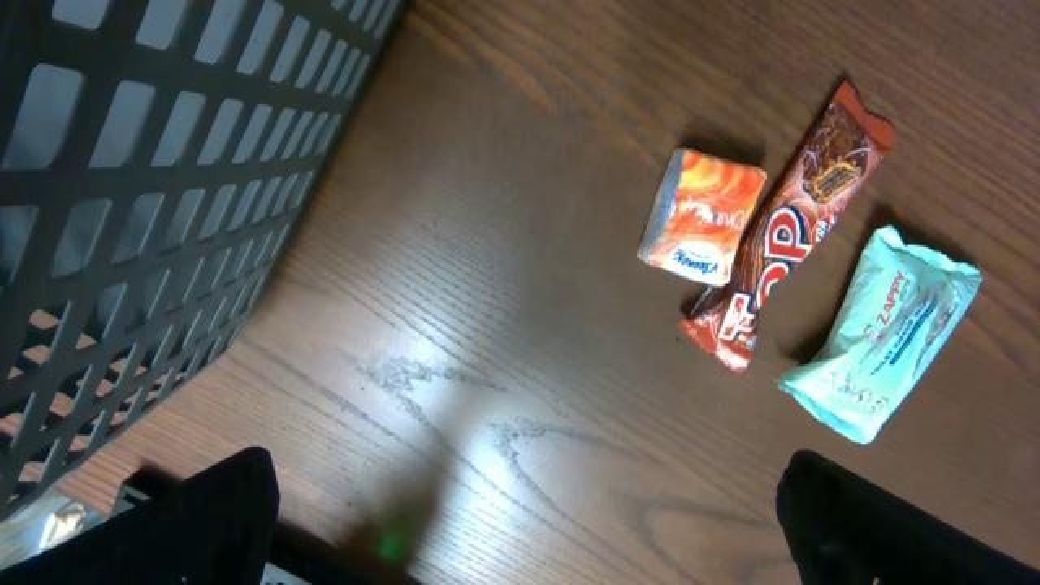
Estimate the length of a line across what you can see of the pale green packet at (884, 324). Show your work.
Physical span ≈ 12.5 cm
Endpoints: (822, 422), (933, 250)
Span in the image = √((933 - 822)² + (422 - 250)²) = 205 px
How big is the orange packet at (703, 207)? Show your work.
Physical span ≈ 7.2 cm
Endpoints: (679, 275), (721, 159)
Span in the image = √((721 - 679)² + (275 - 159)²) = 123 px
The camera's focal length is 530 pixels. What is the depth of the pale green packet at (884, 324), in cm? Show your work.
Depth = focal length × physical span / span in the image = 530 × 12.5 / 205 = 32.3 cm
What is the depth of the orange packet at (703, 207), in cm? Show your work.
Depth = focal length × physical span / span in the image = 530 × 7.2 / 123 = 31.0 cm
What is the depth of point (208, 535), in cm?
8.0
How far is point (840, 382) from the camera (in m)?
0.325
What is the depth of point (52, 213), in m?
0.140
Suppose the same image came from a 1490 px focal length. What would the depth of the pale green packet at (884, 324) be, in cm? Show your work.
Depth = focal length × physical span / span in the image = 1490 × 12.5 / 205 = 90.9 cm
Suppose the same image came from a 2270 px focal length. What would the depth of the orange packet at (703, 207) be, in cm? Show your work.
Depth = focal length × physical span / span in the image = 2270 × 7.2 / 123 = 132.9 cm
